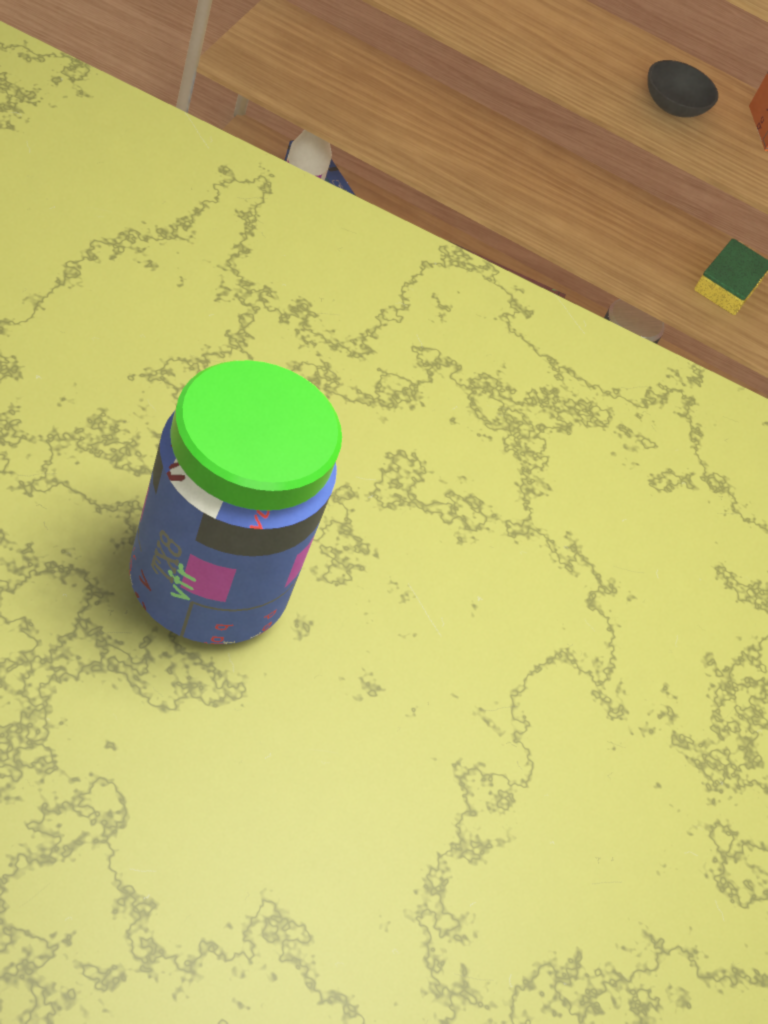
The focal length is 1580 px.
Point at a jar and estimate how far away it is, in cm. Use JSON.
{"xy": [234, 501], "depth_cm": 53.0}
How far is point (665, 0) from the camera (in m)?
2.658
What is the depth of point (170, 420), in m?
0.554
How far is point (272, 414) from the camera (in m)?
0.543
